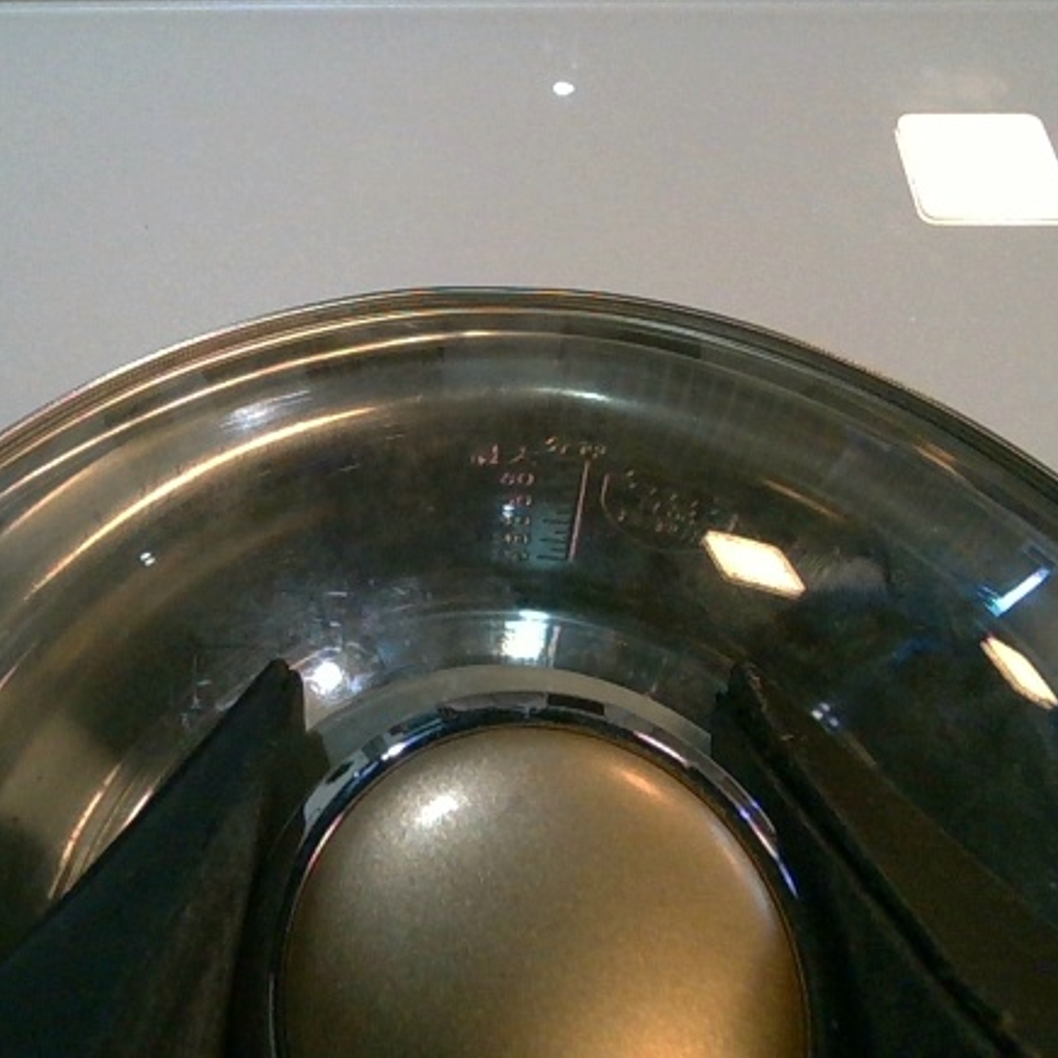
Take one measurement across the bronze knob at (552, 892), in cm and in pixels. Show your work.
Actual size: about 3.9 cm
Endpoints: (299, 892), (775, 892)
Apparent size = 775 - 299 = 476 px
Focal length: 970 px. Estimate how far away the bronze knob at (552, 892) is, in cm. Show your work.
Depth = focal length * actual size / apparent size = 970 * 3.9 / 476 = 7.9 cm
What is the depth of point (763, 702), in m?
0.089
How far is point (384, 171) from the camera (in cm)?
43.9
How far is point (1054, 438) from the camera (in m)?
0.347
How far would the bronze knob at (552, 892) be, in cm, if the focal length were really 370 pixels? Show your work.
Depth = focal length * actual size / apparent size = 370 * 3.9 / 476 = 3.0 cm
